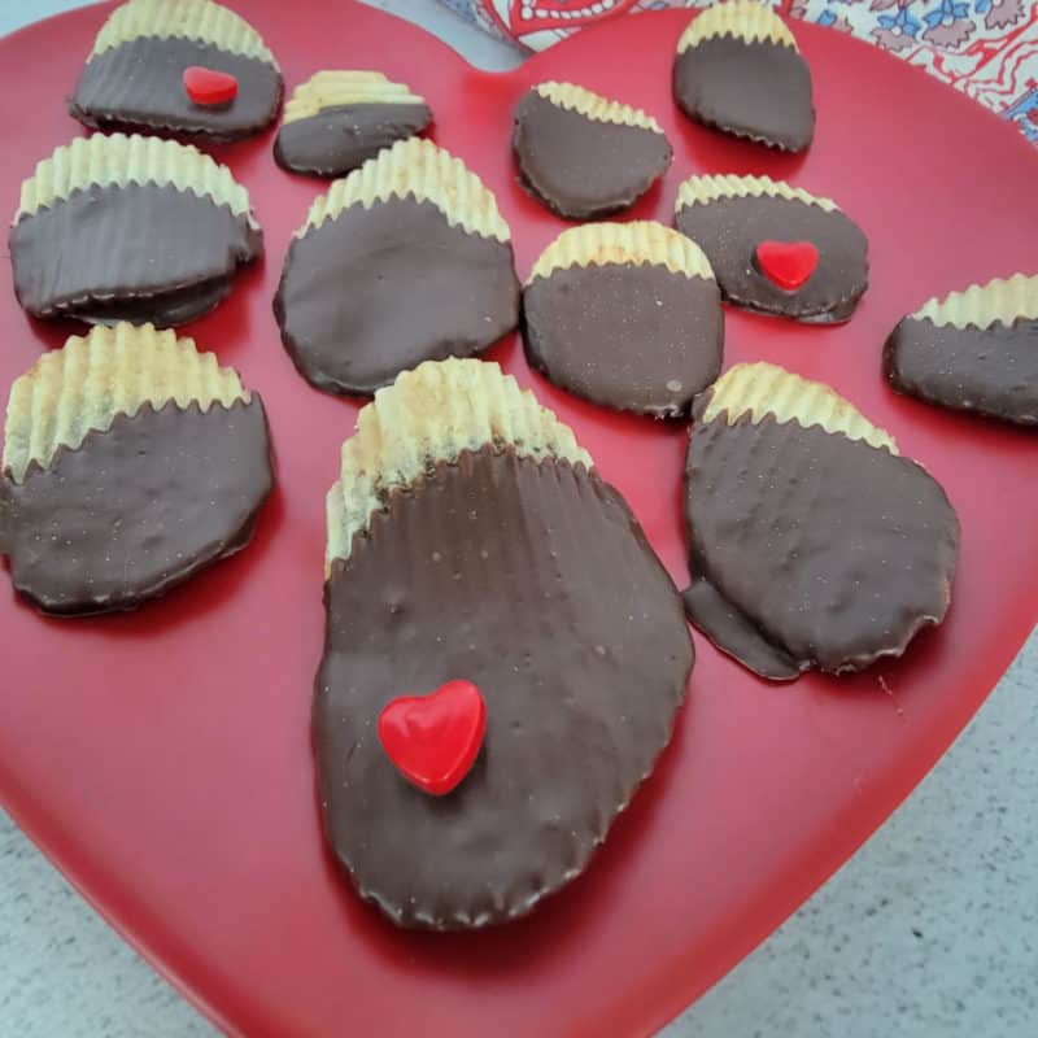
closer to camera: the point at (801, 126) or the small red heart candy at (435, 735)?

The small red heart candy at (435, 735) is the nearer one.

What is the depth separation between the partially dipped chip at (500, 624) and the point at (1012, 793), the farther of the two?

Roughly 5.1 centimetres.

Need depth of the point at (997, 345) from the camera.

That's 24.1 centimetres.

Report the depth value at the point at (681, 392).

That's 23.4 centimetres.

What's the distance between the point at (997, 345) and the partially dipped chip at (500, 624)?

About 9.1 centimetres.

